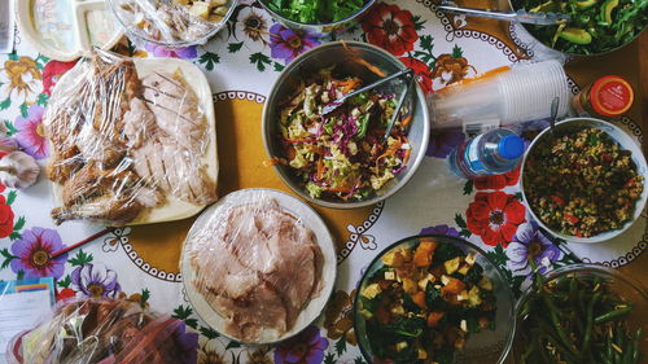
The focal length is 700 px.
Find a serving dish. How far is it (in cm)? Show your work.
Position in the image: (345, 69)
Edges: (287, 66), (416, 167)
Apparent size = sqrt((416 - 287)^2 + (167 - 66)^2) = 164 px
Real size: about 25.9 cm
Distance = focal length * real size / apparent size = 700 * 25.9 / 164 = 110.5 cm
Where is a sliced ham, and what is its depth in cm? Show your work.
Position in the image: (261, 261)
Edges: (248, 205), (267, 336)
Apparent size = sqrt((267 - 248)^2 + (336 - 205)^2) = 132 px
Real size: about 21.3 cm
Distance = focal length * real size / apparent size = 700 * 21.3 / 132 = 113.0 cm
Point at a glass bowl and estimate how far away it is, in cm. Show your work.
Position in the image: (474, 342)
Edges: (358, 285), (515, 321)
Apparent size = sqrt((515 - 358)^2 + (321 - 285)^2) = 161 px
Real size: about 25.4 cm
Distance = focal length * real size / apparent size = 700 * 25.4 / 161 = 110.4 cm
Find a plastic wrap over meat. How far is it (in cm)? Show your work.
Position in the image: (125, 141)
Edges: (52, 96), (214, 200)
Apparent size = sqrt((214 - 52)^2 + (200 - 96)^2) = 193 px
Real size: about 31.2 cm
Distance = focal length * real size / apparent size = 700 * 31.2 / 193 = 113.2 cm
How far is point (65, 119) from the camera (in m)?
1.134
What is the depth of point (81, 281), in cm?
115.3
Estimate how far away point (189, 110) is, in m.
1.134
